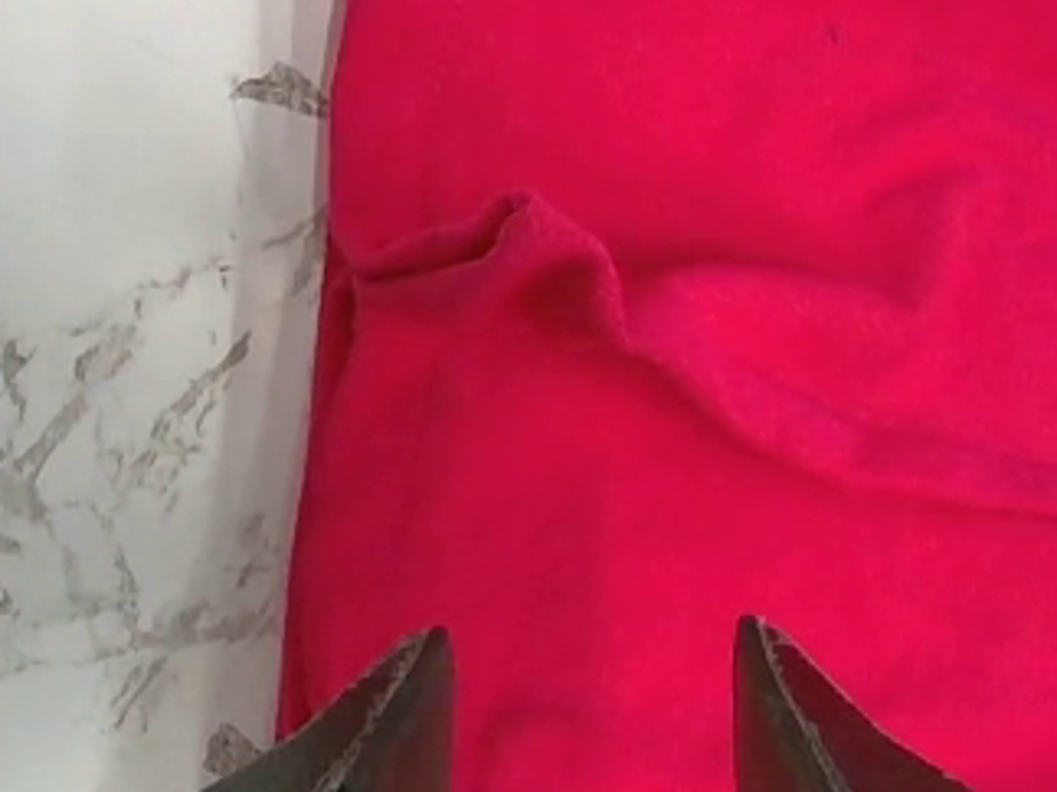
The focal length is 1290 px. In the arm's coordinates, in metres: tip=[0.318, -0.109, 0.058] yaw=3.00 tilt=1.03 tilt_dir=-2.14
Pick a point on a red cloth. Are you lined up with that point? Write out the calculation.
Red cloth: at (839, 260)
Where the gripper would land, going straight down: (411, 634)
Error right in the image ≈ 0.081 m
Error up in the image ≈ 0.062 m
Image right, in the arm's axes = (cos(yaw), sin(yaw)) = (cos(3.00), sin(3.00)) = (-0.990, 0.141)
Image up, in the arm's axes = (-sin(yaw), cos(yaw)) = (-0.141, -0.990)
Move = error right × image right + error up × image up = 0.081 × (-0.990, 0.141) + 0.062 × (-0.141, -0.990) = (-0.089, -0.050) m
Goal = tip + move = (0.318, -0.109) + (-0.089, -0.050) = (0.229, -0.159) m
Length of the move = √((-0.089)² + (-0.050)²) = 0.102 m
Lined up (within 0.02 m)? 0.102 ≥ 0.02, so no
